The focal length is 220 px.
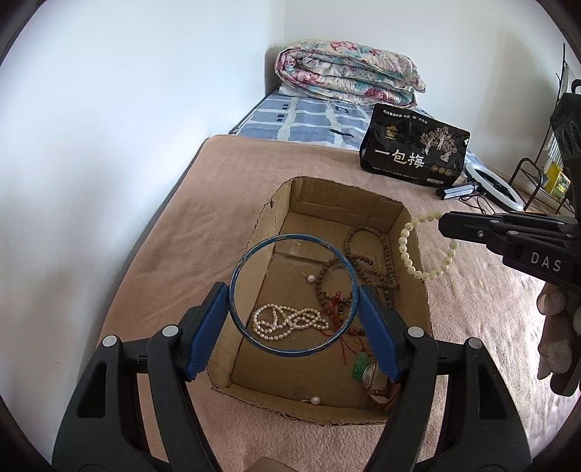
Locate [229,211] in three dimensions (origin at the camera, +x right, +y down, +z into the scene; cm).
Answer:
(-9.4, -2.7, 32.8)

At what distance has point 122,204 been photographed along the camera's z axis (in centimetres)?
24.0

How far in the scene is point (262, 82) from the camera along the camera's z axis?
84.6 cm

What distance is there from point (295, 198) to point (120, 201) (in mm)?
247

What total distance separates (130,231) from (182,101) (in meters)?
0.249

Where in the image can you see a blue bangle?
(293, 293)

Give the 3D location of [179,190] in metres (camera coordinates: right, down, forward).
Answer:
(-0.193, -0.066, 0.350)

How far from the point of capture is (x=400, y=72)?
0.754 meters

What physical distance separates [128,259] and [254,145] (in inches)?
13.57

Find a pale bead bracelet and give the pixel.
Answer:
(423, 247)

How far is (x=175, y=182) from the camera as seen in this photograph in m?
0.370

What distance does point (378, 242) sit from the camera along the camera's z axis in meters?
0.299

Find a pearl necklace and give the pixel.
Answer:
[287,321]

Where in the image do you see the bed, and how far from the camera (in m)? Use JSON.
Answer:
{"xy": [203, 232], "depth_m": 0.294}

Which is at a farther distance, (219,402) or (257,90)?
(257,90)

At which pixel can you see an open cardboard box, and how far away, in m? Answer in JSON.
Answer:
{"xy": [276, 214], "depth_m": 0.278}

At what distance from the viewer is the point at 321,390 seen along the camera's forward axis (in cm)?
16.5

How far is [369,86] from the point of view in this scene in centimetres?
87.2

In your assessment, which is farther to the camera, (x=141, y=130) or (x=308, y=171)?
(x=308, y=171)

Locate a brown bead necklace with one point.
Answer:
[367,269]

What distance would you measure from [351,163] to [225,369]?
1.443 feet

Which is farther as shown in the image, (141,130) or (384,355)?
(141,130)

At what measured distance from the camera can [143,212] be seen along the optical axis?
0.948 ft
